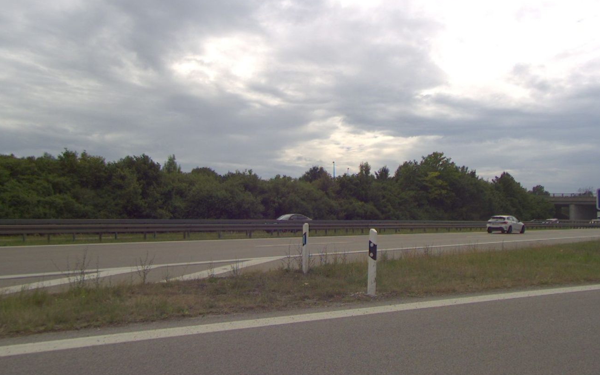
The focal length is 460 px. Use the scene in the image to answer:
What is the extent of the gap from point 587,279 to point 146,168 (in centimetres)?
3865

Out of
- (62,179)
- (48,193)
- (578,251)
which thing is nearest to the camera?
(578,251)

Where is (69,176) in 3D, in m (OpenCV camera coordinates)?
(-19.51, -0.88, 37.65)

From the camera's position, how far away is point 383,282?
8312 millimetres

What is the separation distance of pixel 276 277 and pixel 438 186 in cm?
7376

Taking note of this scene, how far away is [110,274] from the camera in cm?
864

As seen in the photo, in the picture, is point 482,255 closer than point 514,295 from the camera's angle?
No

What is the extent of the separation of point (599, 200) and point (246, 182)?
40.0 metres

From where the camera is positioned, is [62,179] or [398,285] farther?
[62,179]

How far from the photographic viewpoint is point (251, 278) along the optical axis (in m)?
8.48

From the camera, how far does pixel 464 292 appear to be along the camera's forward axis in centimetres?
771

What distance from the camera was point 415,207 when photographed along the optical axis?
70444mm

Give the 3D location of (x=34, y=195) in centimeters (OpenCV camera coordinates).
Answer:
(-1984, 59, 3305)

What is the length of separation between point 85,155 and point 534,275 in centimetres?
4067

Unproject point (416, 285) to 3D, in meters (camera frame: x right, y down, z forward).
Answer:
(2.05, 1.66, 8.13)

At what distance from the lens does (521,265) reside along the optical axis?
12.0 meters

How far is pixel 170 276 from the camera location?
8224 millimetres

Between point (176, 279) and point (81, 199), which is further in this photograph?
point (81, 199)

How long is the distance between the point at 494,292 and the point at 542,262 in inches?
265

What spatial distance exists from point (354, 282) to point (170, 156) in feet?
154

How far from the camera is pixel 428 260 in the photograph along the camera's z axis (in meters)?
11.7

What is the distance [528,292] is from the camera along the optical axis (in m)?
8.09

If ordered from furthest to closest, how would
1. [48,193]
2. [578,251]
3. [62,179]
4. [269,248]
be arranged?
[62,179]
[48,193]
[578,251]
[269,248]
